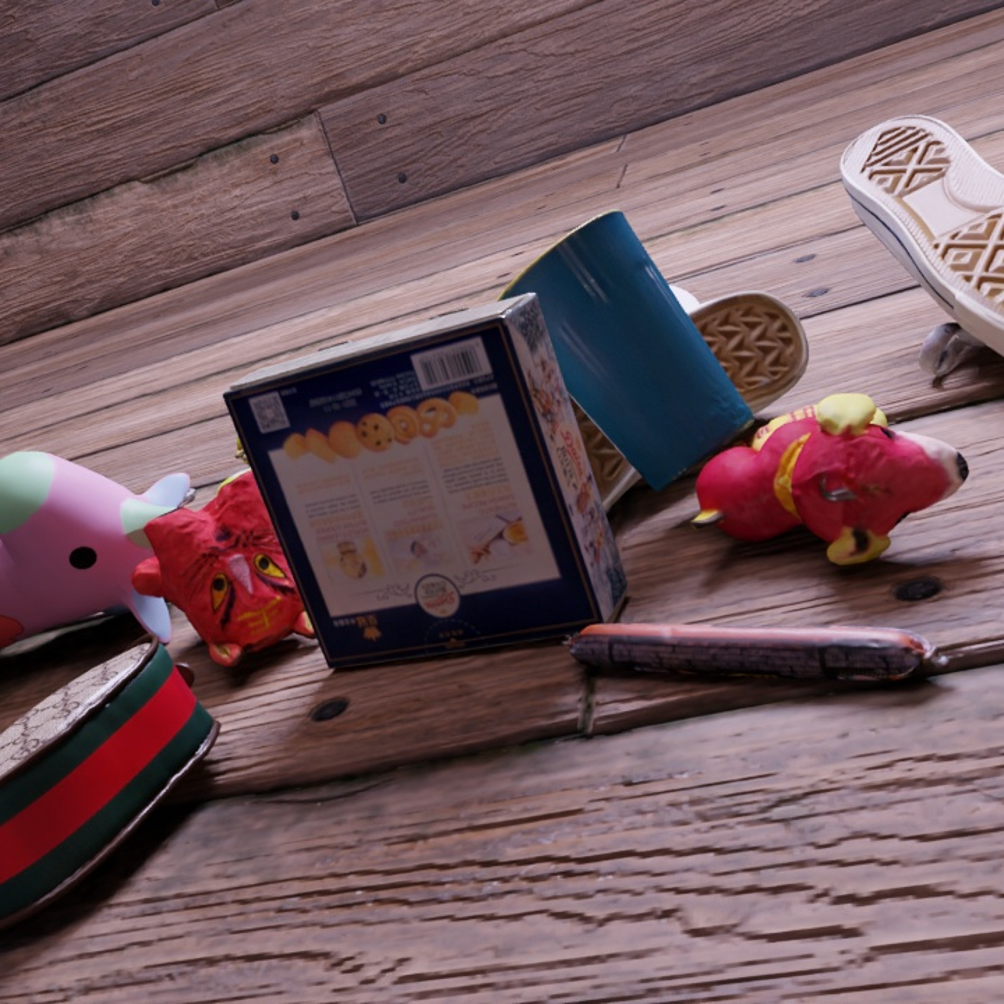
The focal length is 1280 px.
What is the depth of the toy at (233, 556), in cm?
68.8
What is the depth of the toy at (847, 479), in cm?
56.0
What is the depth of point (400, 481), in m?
0.55
